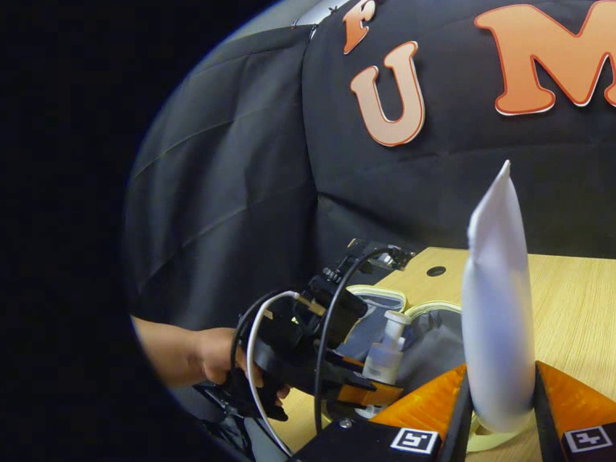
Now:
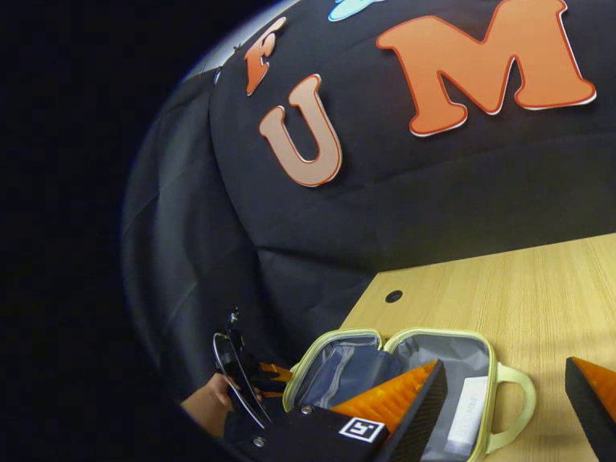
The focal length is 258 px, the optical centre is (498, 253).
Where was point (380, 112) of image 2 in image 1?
[471, 86]
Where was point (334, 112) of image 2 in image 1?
[425, 79]
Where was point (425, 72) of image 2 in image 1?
[519, 54]
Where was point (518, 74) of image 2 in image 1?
[610, 71]
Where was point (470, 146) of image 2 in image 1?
[553, 134]
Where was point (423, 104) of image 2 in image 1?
[512, 84]
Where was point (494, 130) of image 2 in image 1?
[580, 123]
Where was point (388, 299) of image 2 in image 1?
[429, 272]
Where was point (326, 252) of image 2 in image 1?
[384, 214]
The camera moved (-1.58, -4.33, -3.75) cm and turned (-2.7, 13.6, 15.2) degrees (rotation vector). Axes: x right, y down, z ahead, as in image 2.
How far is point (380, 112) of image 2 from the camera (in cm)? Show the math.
Same point in image 1: (471, 86)
Lens distortion: too large to triangulate
Depth ≈ 40.0 cm
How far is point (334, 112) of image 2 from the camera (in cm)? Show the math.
Same point in image 1: (425, 79)
Lens distortion: too large to triangulate
Depth ≈ 38.7 cm
